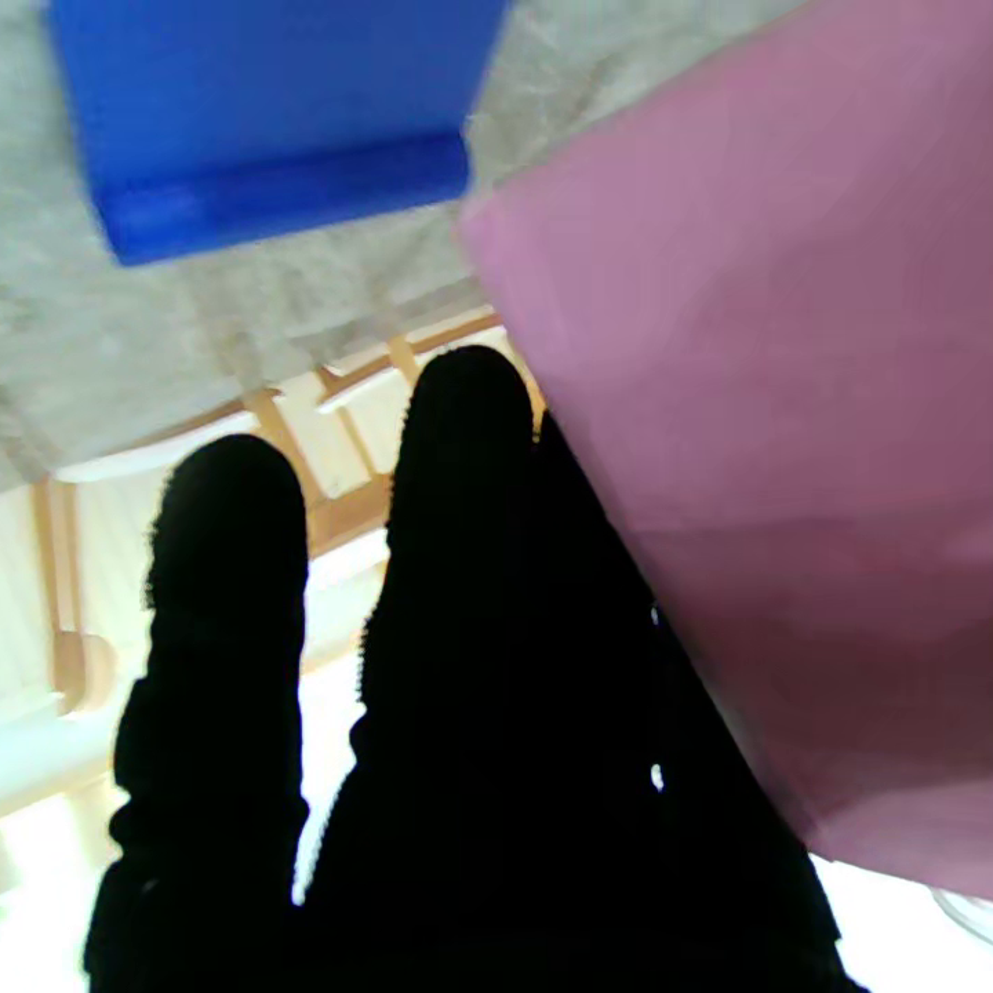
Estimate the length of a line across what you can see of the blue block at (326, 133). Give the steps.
True size ≈ 11.1 cm
Opposite edges: (73, 133), (464, 133)
Apparent size = 464 - 73 = 391 px
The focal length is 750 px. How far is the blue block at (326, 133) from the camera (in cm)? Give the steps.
Depth = focal length × true size / apparent size = 750 × 11.1 / 391 = 21.3 cm
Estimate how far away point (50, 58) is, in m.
0.162
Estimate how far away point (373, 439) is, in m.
0.481
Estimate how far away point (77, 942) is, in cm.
41.4
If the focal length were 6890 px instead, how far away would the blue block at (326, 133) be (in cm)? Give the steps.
Depth = focal length × true size / apparent size = 6890 × 11.1 / 391 = 195.6 cm
